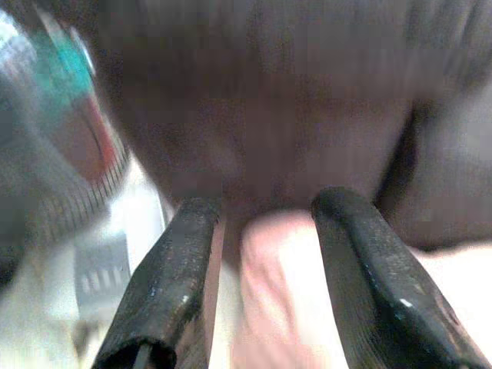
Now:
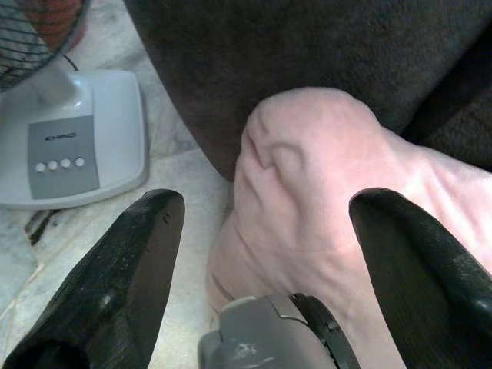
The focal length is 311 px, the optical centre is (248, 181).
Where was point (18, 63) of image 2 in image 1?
[79, 217]
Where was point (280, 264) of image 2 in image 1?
[281, 350]
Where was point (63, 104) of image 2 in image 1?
[101, 225]
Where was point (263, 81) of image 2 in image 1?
[249, 216]
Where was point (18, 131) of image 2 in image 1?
[66, 253]
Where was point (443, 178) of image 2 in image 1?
hidden
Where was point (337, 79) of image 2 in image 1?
[299, 208]
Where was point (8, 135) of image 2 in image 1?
[58, 258]
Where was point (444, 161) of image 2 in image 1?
hidden
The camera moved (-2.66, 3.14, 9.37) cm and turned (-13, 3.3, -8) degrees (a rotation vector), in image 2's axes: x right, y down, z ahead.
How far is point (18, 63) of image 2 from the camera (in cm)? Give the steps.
In image 1: (79, 217)
Lens distortion: small
With the camera's turn undone = (79, 217) rotated by (13, -3.3, 8) degrees = (55, 120)
Shift in y = 120 - 63 = 57 px
Pixels from centre = 120 - 181 = -61 px
Depth = (focal length · move down - pixels from centre · move ahead) / shift = (311 · 3.14 - (-61) · 9.37) / 57 = (976.54 - (-571.57)) / 57 = 1548.11 / 57 = 27.2 cm
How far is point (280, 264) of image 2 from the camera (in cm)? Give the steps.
In image 1: (281, 350)
Lens distortion: small
With the camera's turn undone = (281, 350) rotated by (13, -3.3, 8) degrees = (244, 269)
Shift in x = 244 - 280 = -36 px
Pixels from centre = 244 - 248 = -4 px
Depth = (focal length · move right - pixels from centre · move ahead) / shift = (311 · (-2.66) - (-4) · 9.37) / (-36) = (-827.26 - (-37.48)) / (-36) = -789.78 / (-36) = 21.9 cm
